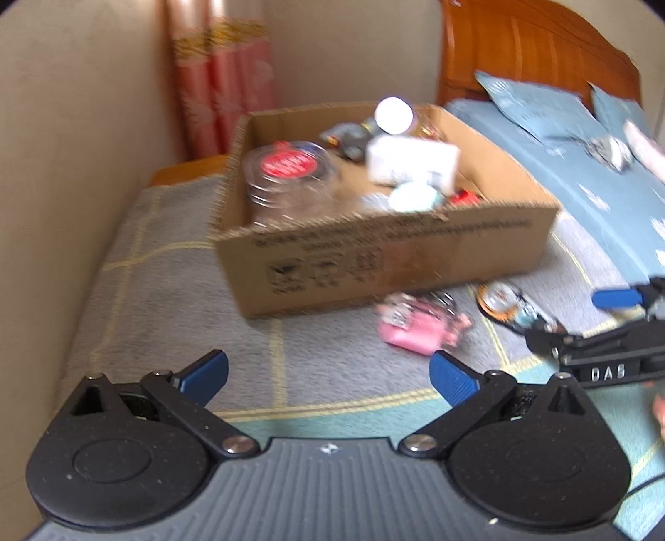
I need to know which of the point at (191, 358) and the point at (266, 194) is farther from the camera.
a. the point at (266, 194) b. the point at (191, 358)
a.
How far from the camera would you say the point at (447, 67) is?
a. 95.1 cm b. 49.5 cm
a.
Work out how far the point at (117, 281) is from the camera's viewpoint.
a. 8.0 cm b. 24.0 cm c. 13.8 cm d. 4.6 cm
b.
